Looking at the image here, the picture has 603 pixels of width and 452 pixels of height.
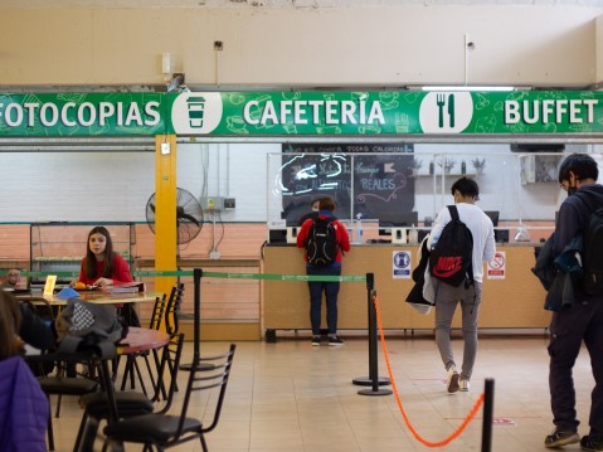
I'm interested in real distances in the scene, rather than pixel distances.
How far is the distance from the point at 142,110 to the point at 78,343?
7.19m

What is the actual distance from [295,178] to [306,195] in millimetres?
285

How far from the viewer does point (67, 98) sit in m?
10.6

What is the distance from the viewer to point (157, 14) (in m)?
11.0

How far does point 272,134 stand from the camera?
35.2ft

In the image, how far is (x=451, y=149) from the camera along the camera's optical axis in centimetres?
1338

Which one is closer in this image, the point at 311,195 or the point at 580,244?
the point at 580,244

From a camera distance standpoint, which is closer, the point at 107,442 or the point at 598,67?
the point at 107,442

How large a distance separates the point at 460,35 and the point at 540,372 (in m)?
4.58

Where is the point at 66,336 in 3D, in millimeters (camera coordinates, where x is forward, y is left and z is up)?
(3789, 949, -447)

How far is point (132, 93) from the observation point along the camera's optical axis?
10.6 metres

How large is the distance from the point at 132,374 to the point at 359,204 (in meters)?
6.34

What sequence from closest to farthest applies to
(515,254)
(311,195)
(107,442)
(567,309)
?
(107,442)
(567,309)
(515,254)
(311,195)

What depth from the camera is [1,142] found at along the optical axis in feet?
35.1

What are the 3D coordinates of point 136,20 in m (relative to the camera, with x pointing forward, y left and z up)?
(11.03, 1.93, 2.40)

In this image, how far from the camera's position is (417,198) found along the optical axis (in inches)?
509

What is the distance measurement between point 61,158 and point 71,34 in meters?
2.66

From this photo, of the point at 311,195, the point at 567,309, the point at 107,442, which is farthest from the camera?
the point at 311,195

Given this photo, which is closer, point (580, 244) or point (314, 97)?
point (580, 244)

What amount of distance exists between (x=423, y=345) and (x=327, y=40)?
3.75 m

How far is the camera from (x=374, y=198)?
12808mm

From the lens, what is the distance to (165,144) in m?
10.6

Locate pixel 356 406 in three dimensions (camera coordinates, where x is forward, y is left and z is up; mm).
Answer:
(6714, -393, -1277)
